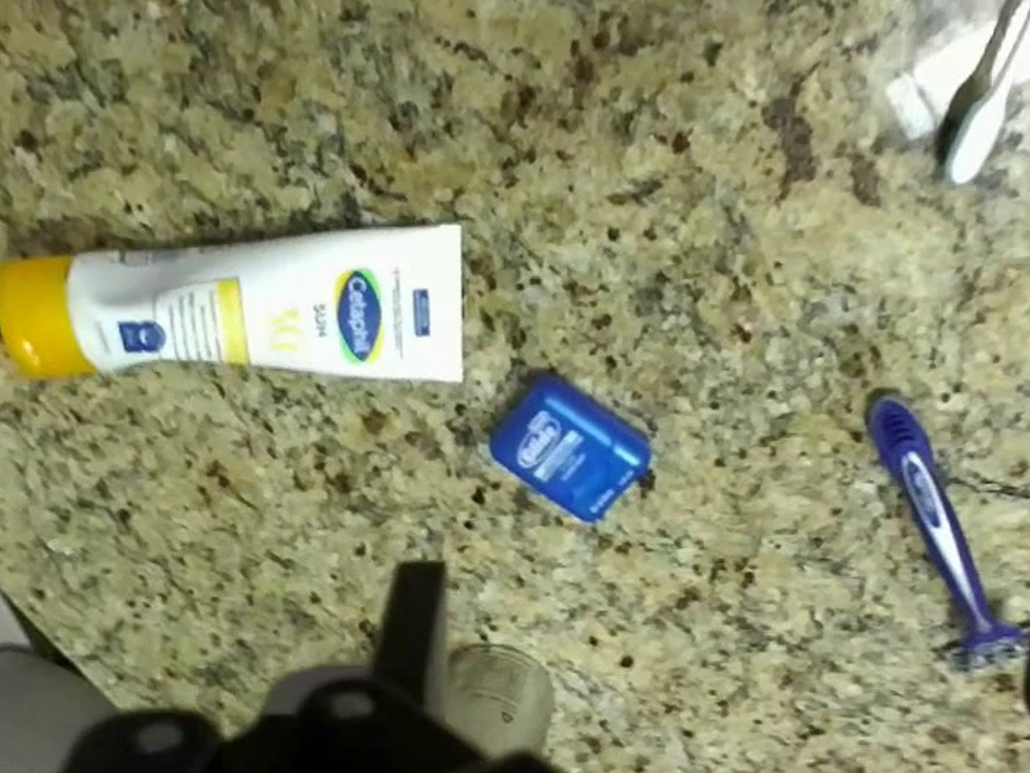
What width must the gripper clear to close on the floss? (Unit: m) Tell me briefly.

Approximately 0.052 m.

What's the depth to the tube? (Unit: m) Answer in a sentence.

I'd say 0.375 m.

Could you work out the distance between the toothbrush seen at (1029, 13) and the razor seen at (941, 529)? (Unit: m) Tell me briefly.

Close to 0.168 m.

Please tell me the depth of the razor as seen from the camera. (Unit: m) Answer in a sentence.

The camera is 0.383 m from the razor.

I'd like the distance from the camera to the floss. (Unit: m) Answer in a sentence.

I'd estimate 0.398 m.

